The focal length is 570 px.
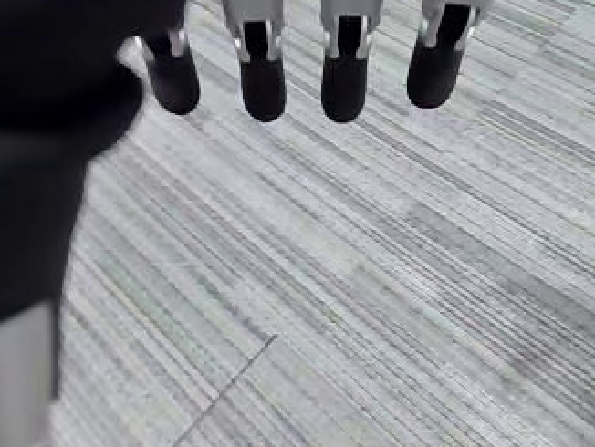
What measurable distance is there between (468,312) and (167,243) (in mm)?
370

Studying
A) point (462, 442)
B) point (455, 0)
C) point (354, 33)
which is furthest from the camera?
point (462, 442)

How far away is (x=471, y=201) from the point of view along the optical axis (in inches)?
24.50

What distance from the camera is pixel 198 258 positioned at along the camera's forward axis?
69.1 cm

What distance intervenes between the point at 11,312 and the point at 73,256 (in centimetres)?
72.4

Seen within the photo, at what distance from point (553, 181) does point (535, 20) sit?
244mm

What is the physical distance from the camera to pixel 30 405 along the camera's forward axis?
7.8 cm

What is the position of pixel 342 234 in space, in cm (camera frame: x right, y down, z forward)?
(5.2, 1.3, 65.0)

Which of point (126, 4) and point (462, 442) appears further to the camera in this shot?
point (462, 442)

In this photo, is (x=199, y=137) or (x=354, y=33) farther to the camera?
(x=199, y=137)

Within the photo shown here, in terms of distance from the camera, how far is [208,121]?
0.794 metres

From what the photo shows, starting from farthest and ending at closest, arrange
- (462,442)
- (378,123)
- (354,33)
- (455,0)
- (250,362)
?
1. (378,123)
2. (250,362)
3. (462,442)
4. (354,33)
5. (455,0)

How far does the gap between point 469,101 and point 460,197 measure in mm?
137

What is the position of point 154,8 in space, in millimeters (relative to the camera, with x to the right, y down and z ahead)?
(-16, -24, 67)

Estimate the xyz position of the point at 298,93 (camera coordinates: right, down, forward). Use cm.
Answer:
(0.2, -17.4, 77.1)

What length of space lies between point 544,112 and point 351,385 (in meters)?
0.385

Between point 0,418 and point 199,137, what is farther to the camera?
point 199,137

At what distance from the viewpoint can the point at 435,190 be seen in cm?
64.3

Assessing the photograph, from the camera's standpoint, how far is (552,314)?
54.0cm

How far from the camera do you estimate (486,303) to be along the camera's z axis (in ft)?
1.848

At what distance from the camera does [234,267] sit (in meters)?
0.671

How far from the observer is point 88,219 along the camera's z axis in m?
0.772

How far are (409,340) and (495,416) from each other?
0.352 feet
